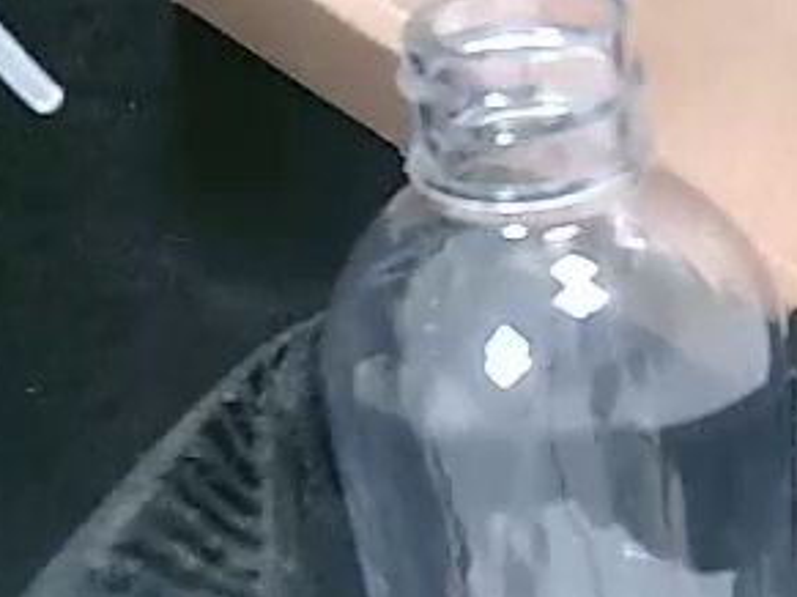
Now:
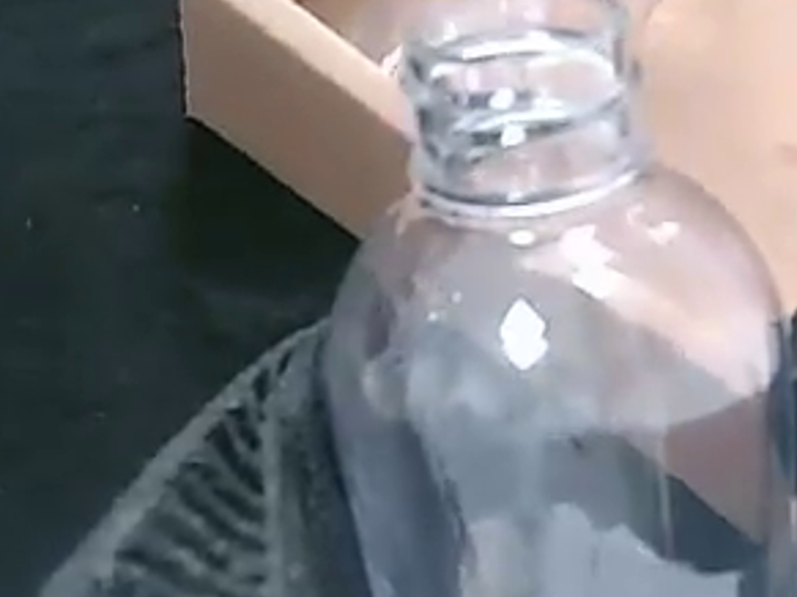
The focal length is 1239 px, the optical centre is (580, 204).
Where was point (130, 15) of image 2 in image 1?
out of view
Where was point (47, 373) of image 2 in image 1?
[63, 275]
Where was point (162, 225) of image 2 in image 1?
[161, 119]
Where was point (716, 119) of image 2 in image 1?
out of view
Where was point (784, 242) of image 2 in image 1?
out of view
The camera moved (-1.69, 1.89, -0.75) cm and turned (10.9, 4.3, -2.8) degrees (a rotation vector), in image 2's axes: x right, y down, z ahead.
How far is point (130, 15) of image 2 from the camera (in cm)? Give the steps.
Same point in image 1: out of view, so can't triangulate
Depth by eye ≈ 23.7 cm
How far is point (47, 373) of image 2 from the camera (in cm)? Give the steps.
Same point in image 1: (63, 275)
Lens distortion: small
With the camera's turn undone = (63, 275) rotated by (-10.9, -4.3, 2.8) degrees = (-76, 494)
Shift in x = -76 − 47 = -123 px
Pixels from centre = -76 − 580 = -656 px
Depth = (focal length × move right − pixels from centre × move ahead) / shift = (1239 × (-1.69) − (-656) × (-0.75)) / (-123) = (-2093.91 − 492) / (-123) = -2585.91 / (-123) = 21.0 cm
